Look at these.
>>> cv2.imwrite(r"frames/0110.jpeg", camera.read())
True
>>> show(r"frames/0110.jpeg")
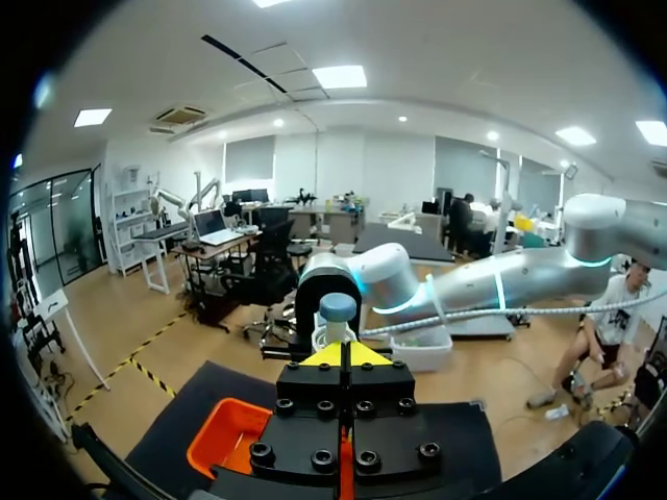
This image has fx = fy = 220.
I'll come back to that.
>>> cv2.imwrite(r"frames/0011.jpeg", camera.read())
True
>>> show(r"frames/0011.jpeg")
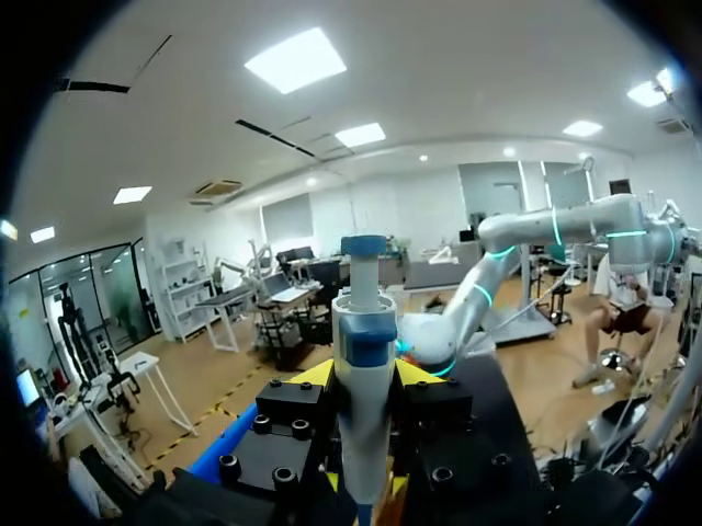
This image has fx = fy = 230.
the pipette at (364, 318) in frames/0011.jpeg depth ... 0.08 m.
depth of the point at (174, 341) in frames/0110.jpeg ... 1.42 m.
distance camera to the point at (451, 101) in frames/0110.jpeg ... 2.34 m.
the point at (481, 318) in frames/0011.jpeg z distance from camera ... 0.50 m.
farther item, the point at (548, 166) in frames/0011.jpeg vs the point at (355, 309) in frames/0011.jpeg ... The point at (548, 166) in frames/0011.jpeg.
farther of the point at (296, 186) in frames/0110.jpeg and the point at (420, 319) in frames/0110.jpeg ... The point at (296, 186) in frames/0110.jpeg.
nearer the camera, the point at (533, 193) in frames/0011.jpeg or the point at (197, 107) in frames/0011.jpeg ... The point at (197, 107) in frames/0011.jpeg.
